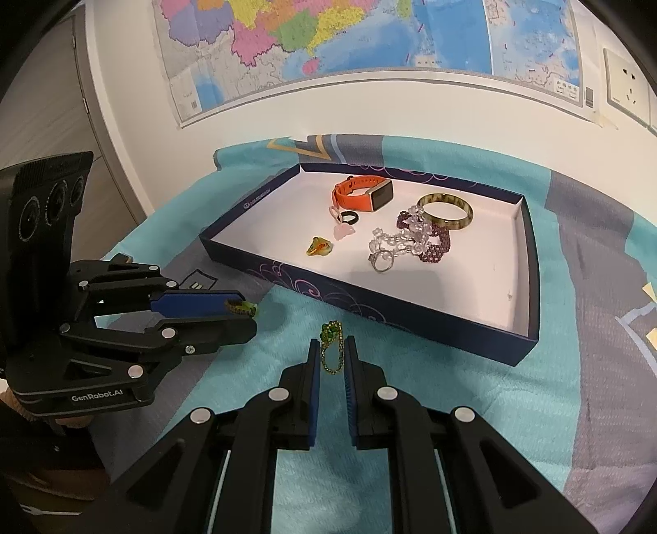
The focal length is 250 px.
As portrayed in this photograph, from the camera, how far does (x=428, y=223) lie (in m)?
0.213

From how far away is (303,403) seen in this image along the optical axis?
0.078 metres

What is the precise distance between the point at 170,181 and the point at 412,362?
1.066m

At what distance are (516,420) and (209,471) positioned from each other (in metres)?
0.152

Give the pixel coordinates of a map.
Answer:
(328, 37)

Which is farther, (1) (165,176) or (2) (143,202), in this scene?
(2) (143,202)

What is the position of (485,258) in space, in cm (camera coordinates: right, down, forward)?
(13.5, -2.3, 18.8)

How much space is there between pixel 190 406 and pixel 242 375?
1.85 inches

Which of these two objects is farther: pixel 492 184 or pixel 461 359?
pixel 492 184

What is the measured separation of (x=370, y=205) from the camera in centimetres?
25.1

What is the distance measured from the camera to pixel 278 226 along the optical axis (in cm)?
26.9

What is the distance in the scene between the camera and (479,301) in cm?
16.1

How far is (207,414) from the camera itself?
0.214 ft

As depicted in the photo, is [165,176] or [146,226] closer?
[146,226]

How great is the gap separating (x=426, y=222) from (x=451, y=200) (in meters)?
0.072

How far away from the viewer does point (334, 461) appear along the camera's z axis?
0.362 feet

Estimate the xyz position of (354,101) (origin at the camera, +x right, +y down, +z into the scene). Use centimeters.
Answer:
(3.8, -28.6, 31.6)

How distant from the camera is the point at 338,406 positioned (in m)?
0.132
